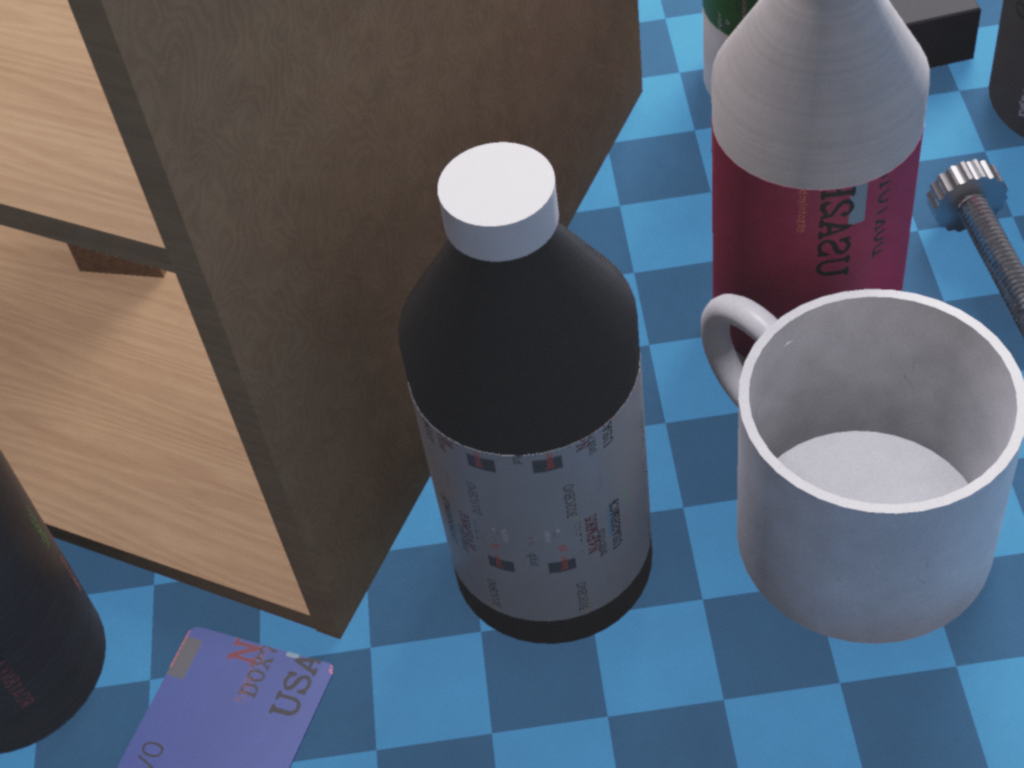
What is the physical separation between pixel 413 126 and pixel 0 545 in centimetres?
17.2

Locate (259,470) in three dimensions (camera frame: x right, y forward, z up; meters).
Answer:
(-0.073, 0.464, -0.025)

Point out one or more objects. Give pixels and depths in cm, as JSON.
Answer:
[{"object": "bottle", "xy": [530, 405], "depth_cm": 42.9}]

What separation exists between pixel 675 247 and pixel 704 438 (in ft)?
0.307

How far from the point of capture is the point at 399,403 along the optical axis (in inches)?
20.85

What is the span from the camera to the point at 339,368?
480 millimetres

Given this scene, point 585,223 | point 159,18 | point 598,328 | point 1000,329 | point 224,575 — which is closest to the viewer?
point 159,18

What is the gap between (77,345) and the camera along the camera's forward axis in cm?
61.8

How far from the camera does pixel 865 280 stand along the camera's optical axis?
0.531 meters

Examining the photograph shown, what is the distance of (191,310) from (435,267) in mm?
67

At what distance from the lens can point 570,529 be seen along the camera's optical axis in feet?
1.560

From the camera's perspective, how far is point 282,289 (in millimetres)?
434

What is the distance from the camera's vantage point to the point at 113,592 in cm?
55.7

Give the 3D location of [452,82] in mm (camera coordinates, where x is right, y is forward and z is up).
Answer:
(-19, 502, 94)

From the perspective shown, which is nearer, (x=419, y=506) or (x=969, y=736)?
(x=969, y=736)

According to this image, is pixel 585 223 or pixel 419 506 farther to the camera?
pixel 585 223

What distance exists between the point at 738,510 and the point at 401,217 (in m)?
0.147

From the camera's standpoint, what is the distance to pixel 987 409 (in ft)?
1.669
